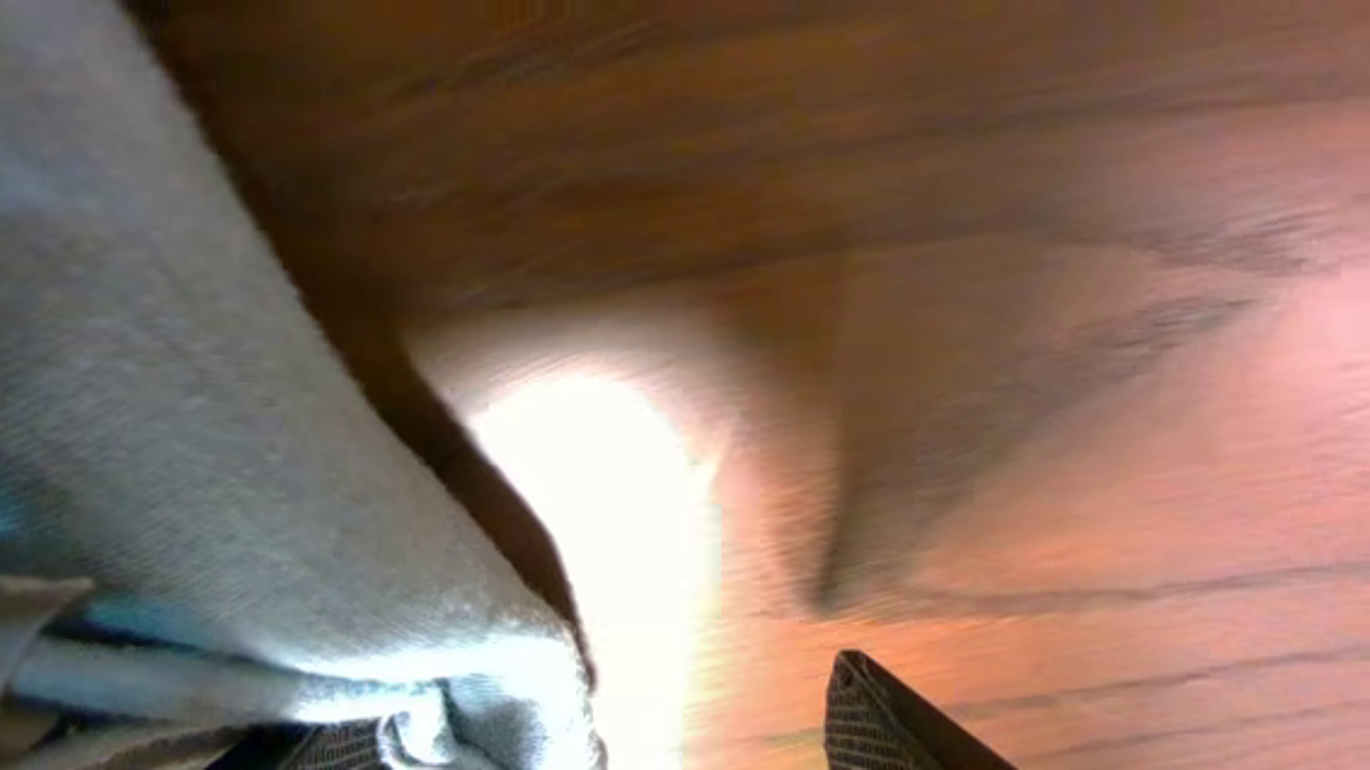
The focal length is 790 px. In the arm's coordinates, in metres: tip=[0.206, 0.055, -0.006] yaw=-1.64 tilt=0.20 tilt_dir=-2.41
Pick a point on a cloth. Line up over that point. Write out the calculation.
Cloth: pixel (107, 424)
Where the gripper would land: (590, 681)
Error right in the image ≈ -0.041 m
Error up in the image ≈ 0.045 m
Image right, in the arm's axes = (cos(yaw), sin(yaw)) = (cos(-1.64), sin(-1.64)) = (-0.069, -0.998)
Image up, in the arm's axes = (-sin(yaw), cos(yaw)) = (0.998, -0.069)
Move = error right × image right + error up × image up = -0.041 × (-0.069, -0.998) + 0.045 × (0.998, -0.069) = (0.048, 0.038) m
Goal = tip + move = (0.206, 0.055) + (0.048, 0.038) = (0.254, 0.093) m
Distance to move = √(0.048² + 0.038²) = 0.061 m
Lined up before the move (within 0.02 m)? 0.061 ≥ 0.02, so no
